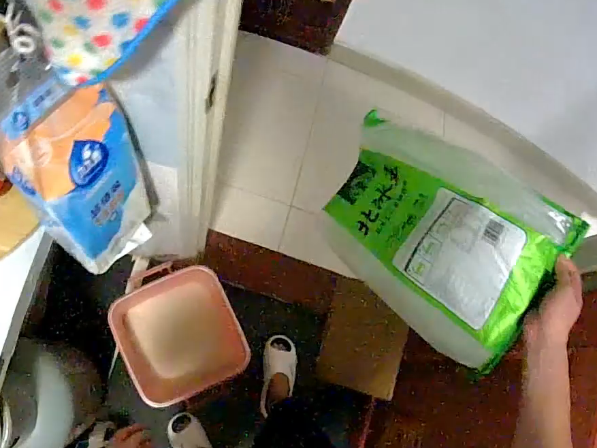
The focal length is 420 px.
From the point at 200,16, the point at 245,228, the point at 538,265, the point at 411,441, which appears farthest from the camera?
the point at 245,228

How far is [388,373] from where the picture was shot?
1.273 meters

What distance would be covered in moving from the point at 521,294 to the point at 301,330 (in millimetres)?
990

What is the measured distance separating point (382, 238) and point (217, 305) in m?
0.568

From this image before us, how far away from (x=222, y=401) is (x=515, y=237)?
43.26 inches

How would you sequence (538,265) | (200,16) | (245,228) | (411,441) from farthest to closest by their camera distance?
(245,228), (411,441), (538,265), (200,16)

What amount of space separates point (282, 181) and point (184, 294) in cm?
63.6

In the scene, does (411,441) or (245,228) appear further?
(245,228)

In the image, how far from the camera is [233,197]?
1.609 m

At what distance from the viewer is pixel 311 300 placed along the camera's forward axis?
1431 millimetres

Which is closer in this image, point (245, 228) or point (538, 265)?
point (538, 265)

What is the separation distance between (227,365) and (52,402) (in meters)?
0.517

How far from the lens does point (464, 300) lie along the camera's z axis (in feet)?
1.831

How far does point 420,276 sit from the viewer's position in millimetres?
626

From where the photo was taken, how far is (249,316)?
148.5 centimetres

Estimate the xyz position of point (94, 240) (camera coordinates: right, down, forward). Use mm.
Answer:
(-309, 19, 587)

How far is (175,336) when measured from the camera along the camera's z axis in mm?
1124

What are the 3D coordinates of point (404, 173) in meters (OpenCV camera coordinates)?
(0.201, -0.097, 0.768)

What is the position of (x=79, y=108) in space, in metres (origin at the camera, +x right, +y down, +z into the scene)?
(-0.246, -0.146, 0.432)

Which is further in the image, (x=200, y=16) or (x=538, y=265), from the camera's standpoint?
(x=538, y=265)

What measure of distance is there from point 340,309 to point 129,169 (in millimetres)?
975

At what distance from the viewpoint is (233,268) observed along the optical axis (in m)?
1.522

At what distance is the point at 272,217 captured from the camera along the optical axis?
154.2 centimetres
